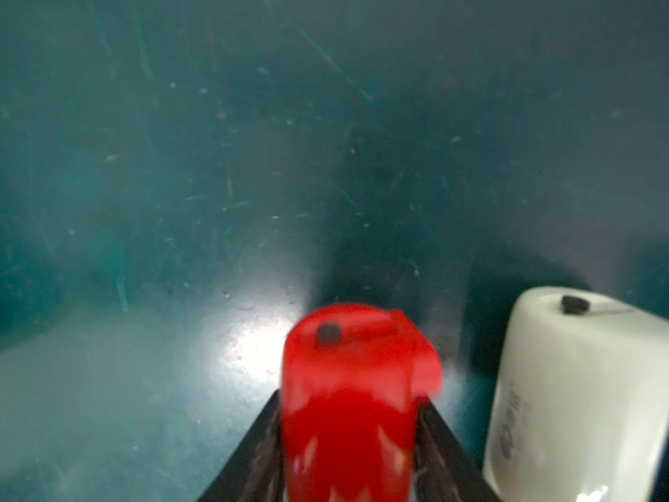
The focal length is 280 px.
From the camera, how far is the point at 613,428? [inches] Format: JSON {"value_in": 2.6}
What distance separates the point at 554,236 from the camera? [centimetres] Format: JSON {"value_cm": 8.7}
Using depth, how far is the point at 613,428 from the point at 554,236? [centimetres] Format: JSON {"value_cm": 4.9}
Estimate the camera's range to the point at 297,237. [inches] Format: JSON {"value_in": 3.8}
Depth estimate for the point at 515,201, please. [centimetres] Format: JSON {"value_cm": 8.6}
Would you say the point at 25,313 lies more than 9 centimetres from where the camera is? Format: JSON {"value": true}
